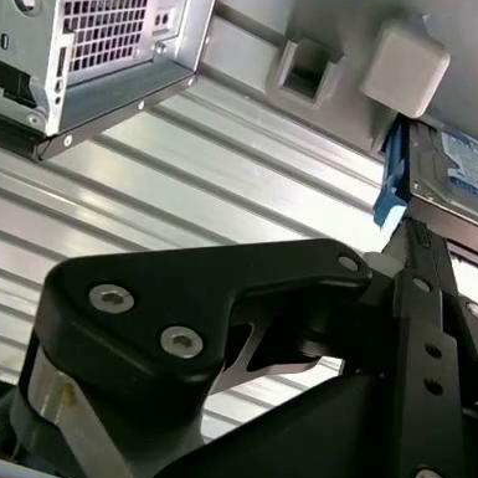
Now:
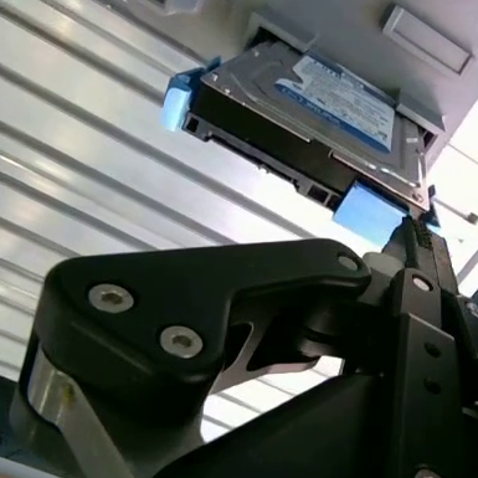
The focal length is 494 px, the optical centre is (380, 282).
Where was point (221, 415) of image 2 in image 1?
hidden
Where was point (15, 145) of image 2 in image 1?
[157, 222]
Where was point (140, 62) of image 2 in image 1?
[274, 142]
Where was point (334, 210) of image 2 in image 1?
out of view
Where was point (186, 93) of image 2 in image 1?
[404, 207]
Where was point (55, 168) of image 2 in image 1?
[191, 238]
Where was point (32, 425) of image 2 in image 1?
on the gripper
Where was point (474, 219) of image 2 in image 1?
out of view
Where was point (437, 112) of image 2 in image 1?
out of view
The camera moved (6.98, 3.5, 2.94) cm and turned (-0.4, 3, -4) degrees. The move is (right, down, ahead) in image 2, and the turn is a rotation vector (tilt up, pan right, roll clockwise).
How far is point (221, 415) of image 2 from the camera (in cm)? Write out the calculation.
Match in image 1: hidden, so can't triangulate
Depth ≈ 49.3 cm
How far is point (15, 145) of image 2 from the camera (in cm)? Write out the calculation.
Match in image 1: (157, 222)
Lens distortion: too large to triangulate
Depth ≈ 35.3 cm
